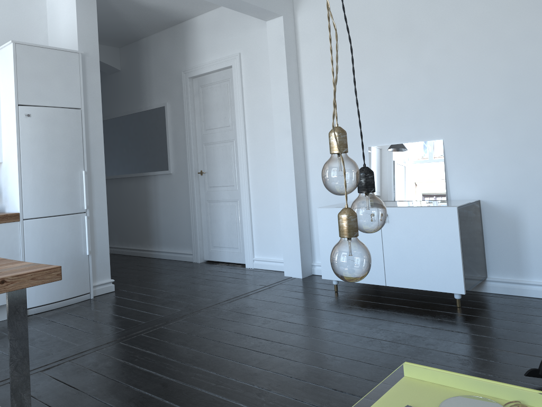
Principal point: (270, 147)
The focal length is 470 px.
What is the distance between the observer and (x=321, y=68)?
4698mm

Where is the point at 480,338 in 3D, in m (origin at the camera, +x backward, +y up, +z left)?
(-2.77, -1.13, -1.25)

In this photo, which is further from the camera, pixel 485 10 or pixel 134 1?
pixel 134 1

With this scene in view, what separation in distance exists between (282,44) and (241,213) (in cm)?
202

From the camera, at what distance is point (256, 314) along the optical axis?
355 centimetres

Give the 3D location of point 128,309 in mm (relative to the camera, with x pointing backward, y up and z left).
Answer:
(-3952, -1367, 1205)

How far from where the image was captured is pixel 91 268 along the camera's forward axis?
4431 mm

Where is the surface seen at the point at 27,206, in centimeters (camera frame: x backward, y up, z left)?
(-403, -51, 210)

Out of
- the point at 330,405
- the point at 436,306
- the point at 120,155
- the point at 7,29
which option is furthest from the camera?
the point at 120,155

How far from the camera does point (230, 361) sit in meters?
2.68

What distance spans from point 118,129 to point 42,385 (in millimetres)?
4844

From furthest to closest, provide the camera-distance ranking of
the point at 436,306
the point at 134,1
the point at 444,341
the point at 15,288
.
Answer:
the point at 134,1, the point at 436,306, the point at 444,341, the point at 15,288

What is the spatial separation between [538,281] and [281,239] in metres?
2.45

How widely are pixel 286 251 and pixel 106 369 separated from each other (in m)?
2.33

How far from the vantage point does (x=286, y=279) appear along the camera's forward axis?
463cm

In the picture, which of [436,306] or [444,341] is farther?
[436,306]

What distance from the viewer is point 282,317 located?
135 inches

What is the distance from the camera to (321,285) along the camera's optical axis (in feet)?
14.0

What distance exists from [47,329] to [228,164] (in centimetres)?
267

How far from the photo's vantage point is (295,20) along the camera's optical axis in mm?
4904

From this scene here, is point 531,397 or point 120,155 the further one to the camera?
point 531,397

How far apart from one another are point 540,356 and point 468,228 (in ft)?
22.5

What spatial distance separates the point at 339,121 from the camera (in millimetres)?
4566
